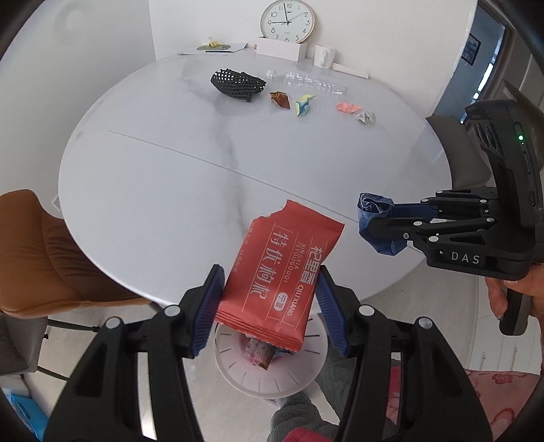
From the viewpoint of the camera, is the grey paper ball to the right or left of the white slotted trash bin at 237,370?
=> right
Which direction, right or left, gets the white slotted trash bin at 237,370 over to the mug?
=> right
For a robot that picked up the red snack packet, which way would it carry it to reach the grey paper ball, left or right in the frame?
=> right
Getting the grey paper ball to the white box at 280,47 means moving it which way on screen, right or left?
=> left
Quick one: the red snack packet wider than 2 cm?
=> Yes
